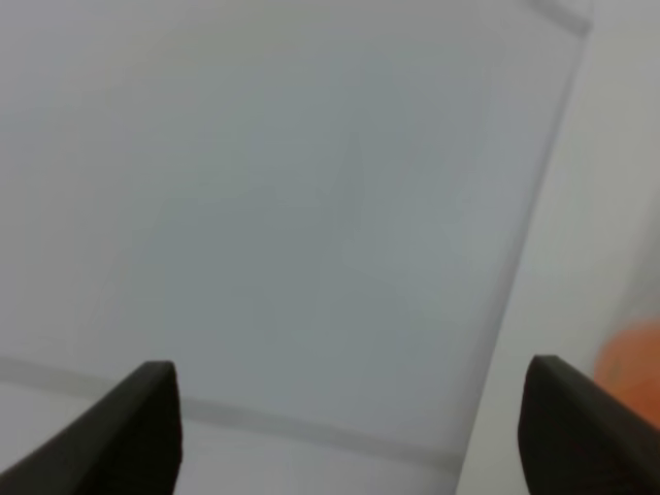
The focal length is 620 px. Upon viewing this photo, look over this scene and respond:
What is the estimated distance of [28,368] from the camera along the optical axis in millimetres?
419

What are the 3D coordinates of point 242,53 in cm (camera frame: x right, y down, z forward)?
(-6.7, -14.4, 45.5)

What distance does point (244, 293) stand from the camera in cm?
46.8

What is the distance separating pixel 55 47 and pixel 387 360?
33.3 cm

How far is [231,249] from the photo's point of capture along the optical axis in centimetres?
46.2

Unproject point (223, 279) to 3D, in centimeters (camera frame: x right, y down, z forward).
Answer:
(-8.3, 2.1, 46.1)

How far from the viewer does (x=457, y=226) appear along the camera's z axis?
529mm

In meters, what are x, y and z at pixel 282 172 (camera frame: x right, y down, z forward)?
(-0.041, -0.059, 0.472)

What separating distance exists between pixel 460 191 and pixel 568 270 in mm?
108

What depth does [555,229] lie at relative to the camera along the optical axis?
1.743ft

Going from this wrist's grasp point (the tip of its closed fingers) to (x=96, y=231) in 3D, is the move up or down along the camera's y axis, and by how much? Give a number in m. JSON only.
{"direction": "up", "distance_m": 0.044}

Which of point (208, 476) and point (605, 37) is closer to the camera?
point (208, 476)

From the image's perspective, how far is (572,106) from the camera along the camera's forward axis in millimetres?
558

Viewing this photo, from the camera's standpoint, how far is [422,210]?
51.6 cm

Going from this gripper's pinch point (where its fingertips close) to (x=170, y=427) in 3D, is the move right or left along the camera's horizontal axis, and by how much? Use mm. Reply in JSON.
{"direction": "left", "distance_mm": 34}

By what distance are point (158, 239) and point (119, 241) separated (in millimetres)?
26

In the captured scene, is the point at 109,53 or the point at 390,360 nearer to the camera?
the point at 109,53

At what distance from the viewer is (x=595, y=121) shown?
53.0cm

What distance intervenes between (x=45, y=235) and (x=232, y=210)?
0.125 meters

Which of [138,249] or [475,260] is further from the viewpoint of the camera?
[475,260]

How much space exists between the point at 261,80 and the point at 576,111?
0.281 meters

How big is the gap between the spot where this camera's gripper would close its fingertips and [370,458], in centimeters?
41.6

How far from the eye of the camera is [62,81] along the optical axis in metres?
0.415

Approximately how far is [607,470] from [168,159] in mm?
398

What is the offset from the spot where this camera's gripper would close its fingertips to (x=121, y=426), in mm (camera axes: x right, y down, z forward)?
(-36, -4, -29)
